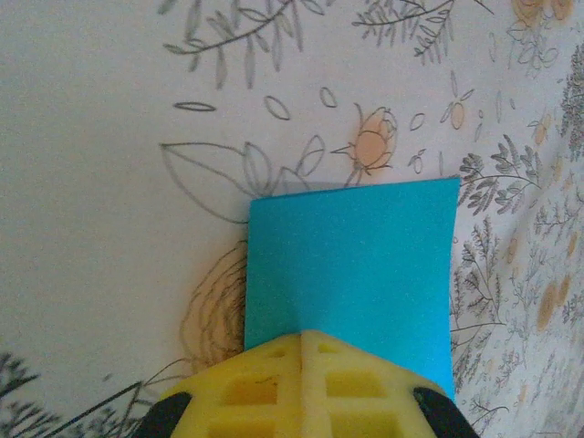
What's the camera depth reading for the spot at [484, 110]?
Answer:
14.0 centimeters.
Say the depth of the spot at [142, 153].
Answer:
6.1 centimeters.
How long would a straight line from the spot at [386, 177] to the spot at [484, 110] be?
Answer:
6.5 centimeters.
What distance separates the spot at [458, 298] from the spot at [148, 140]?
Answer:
14.4 centimeters.
